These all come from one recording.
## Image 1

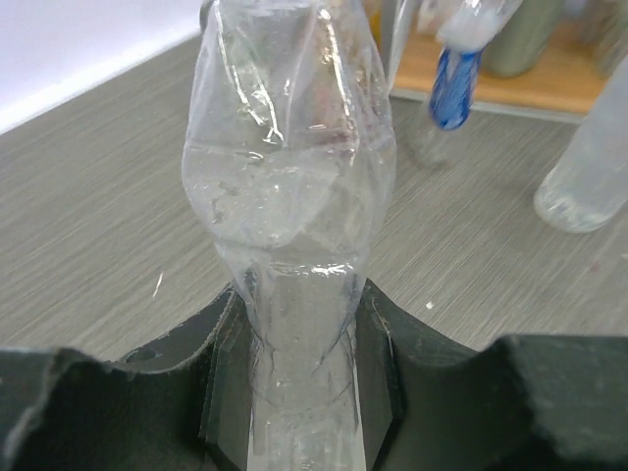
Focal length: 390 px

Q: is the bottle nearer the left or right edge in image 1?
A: right
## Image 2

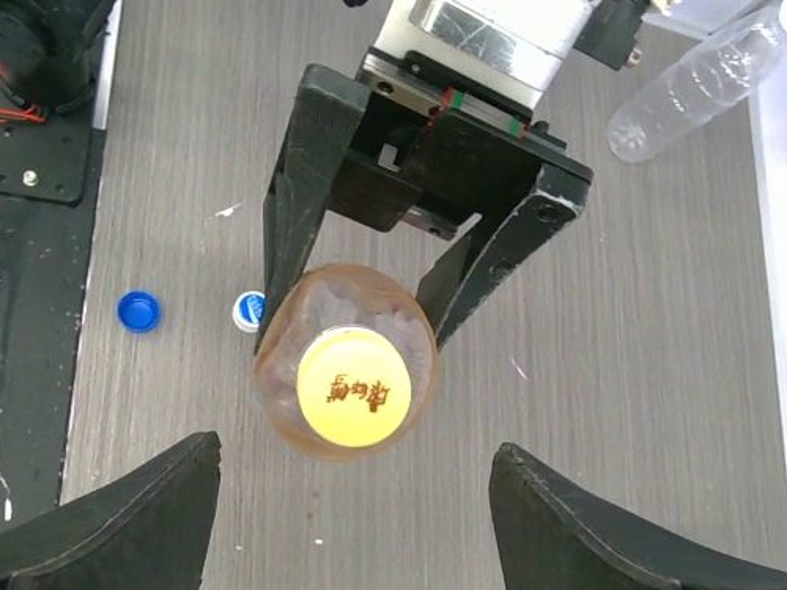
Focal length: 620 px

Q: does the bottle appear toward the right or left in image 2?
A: right
